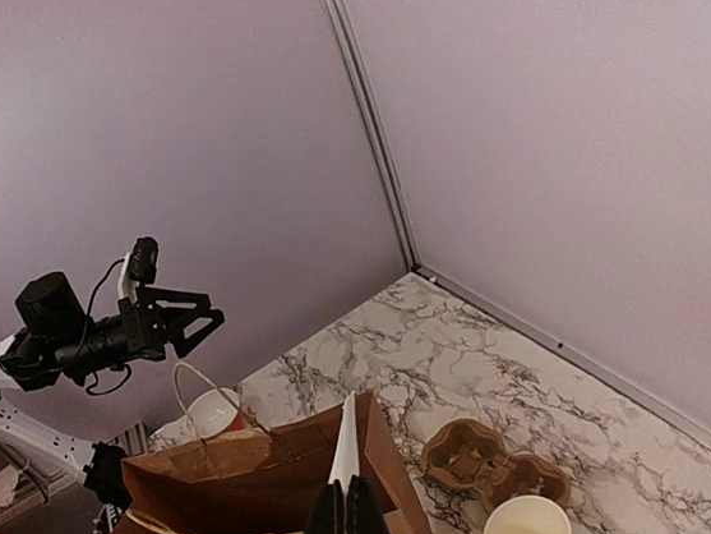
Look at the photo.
Depth check: is the spot at (x=521, y=156) in front of the spot at (x=148, y=459) from the camera's point of view? Yes or no? no
If I'm looking through this camera, how far away is the spot at (x=523, y=349) (mm)? 731
What's the distance to the spot at (x=137, y=233) from the camera position (mm)? 742
Where along the depth axis is the spot at (x=691, y=341), counting from the camera (mm)? 467
Depth reading at the spot at (x=243, y=257) (mm)? 865
Give the depth of the spot at (x=83, y=53) relative to the camera. [mm] 591
Straight-line distance, the spot at (x=137, y=233) to the spot at (x=523, y=349) (mm)? 729
Estimate the real-world distance between the spot at (x=691, y=341) and the spot at (x=148, y=459). [mm] 661
